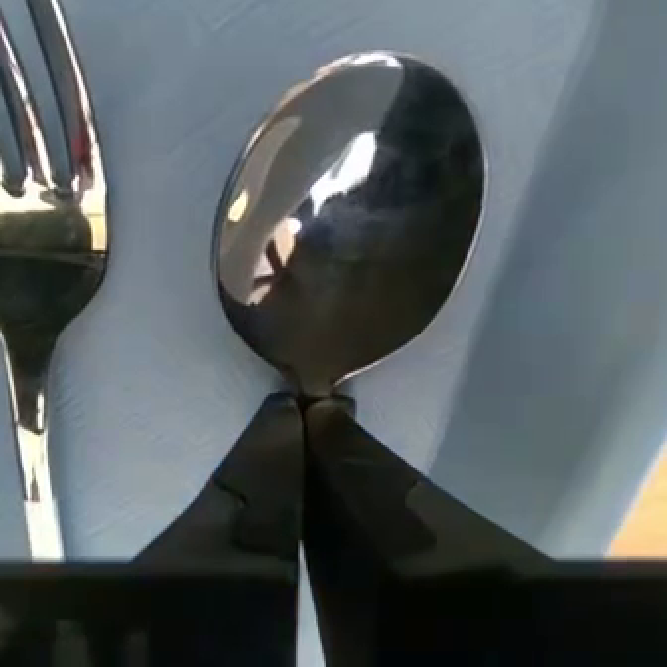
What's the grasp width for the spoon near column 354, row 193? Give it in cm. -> 5
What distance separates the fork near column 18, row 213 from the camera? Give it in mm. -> 105
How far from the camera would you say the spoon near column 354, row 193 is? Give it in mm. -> 100
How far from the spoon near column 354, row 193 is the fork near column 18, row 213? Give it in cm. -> 5
